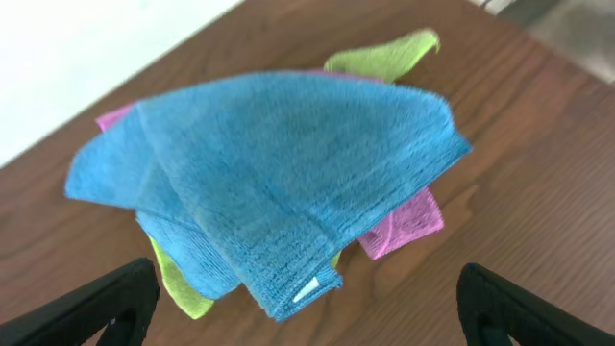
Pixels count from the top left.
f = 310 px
**Tell me the gap between the fingertips and the blue cloth @ <261, 162>. In cm, please. No need to be exact. Digits only.**
14

